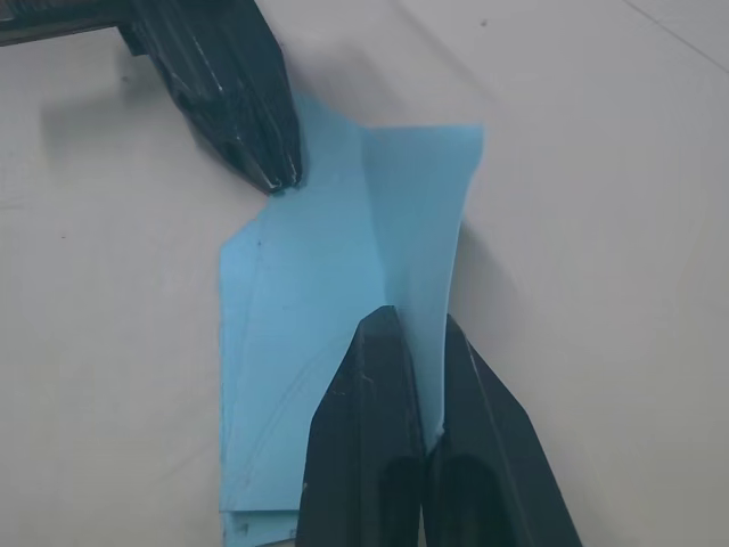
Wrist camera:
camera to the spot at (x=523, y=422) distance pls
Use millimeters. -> That's 66 millimeters.
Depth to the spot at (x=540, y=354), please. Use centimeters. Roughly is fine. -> Its depth is about 12 centimeters.
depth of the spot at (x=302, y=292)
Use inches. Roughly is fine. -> That's 4 inches.
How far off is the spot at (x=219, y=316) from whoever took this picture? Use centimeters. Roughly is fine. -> Its depth is about 11 centimeters.
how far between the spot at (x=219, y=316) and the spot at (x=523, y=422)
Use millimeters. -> roughly 77 millimeters
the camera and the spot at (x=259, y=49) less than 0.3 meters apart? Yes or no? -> Yes
